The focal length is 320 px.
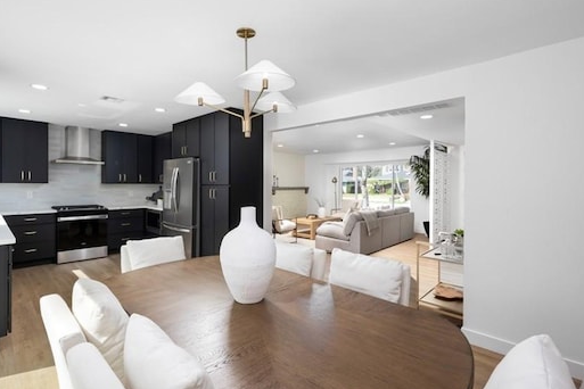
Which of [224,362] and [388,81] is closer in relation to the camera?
[224,362]

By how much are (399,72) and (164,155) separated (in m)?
4.49

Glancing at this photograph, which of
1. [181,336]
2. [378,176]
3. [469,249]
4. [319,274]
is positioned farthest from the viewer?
[378,176]

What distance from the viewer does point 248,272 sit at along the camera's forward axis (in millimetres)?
1485

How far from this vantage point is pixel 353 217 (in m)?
5.89

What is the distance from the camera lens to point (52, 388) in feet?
6.40

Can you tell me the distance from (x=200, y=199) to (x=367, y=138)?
4284 mm

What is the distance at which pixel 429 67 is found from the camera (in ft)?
8.83

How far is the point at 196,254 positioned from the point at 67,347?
3428 millimetres

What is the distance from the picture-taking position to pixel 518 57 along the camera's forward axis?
2451 mm

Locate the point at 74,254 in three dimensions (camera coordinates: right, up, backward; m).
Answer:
(-3.48, -0.95, -4.84)

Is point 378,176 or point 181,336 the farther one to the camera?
point 378,176

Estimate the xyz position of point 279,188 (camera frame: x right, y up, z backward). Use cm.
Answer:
(-43, 21, -1005)

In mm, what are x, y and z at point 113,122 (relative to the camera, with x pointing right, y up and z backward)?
(-2856, 1153, -4842)

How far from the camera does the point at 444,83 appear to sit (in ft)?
9.21

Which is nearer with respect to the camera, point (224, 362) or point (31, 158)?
point (224, 362)

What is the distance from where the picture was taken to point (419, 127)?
506 cm

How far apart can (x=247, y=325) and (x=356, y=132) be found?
5600 millimetres

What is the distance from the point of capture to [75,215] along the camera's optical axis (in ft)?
15.7

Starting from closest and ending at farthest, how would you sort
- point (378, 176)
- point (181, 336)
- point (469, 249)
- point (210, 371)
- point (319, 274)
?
point (210, 371) → point (181, 336) → point (319, 274) → point (469, 249) → point (378, 176)

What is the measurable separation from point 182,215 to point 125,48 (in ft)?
8.66

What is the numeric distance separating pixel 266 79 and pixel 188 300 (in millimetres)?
1197

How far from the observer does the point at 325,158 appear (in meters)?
10.5
